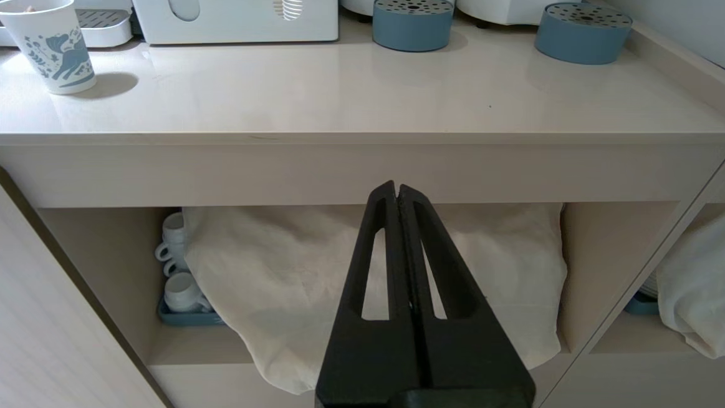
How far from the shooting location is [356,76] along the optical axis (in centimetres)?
52.2

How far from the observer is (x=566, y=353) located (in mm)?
759

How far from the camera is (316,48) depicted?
1.945 ft

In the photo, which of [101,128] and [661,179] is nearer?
[101,128]

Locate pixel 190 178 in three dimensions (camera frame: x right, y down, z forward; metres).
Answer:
(-0.192, -0.028, 0.454)

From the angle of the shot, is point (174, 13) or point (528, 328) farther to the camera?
point (528, 328)

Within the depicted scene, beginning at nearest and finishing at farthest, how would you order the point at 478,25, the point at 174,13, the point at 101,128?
the point at 101,128 < the point at 174,13 < the point at 478,25

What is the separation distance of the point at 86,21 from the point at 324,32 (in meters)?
0.34

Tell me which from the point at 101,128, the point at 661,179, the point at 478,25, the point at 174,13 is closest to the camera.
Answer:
the point at 101,128

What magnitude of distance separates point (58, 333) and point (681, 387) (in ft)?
4.00

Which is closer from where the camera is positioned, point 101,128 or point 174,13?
point 101,128

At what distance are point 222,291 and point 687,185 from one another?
717mm

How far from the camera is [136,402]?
2.568 feet

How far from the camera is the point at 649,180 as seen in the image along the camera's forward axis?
1.591 ft

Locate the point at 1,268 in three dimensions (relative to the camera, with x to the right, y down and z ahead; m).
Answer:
(-0.474, 0.085, 0.527)

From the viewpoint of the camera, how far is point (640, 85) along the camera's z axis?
20.58 inches

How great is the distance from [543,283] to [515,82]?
0.41m

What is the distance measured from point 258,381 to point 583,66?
30.39 inches

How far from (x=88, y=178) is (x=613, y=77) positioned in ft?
2.17

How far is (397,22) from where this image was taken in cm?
56.9

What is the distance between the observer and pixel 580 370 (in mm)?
799

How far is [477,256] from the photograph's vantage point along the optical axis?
0.70 metres

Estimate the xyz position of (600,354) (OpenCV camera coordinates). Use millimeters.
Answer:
(459, 289, 767)
